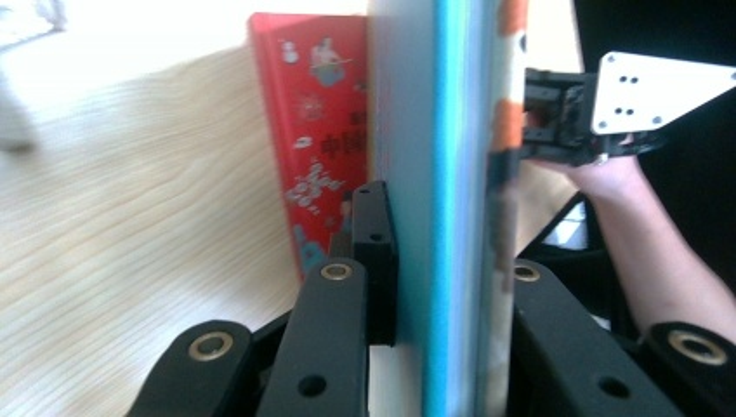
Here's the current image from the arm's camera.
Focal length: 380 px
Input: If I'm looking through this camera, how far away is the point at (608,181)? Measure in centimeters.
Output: 33.9 cm.
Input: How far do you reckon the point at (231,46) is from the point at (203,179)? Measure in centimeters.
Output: 8.7 cm.
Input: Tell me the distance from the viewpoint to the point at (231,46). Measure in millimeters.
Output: 239 mm.
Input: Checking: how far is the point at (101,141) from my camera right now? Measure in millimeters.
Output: 204 mm.
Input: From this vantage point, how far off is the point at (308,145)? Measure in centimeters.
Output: 26.4 cm.
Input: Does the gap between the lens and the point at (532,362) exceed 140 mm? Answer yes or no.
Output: No.
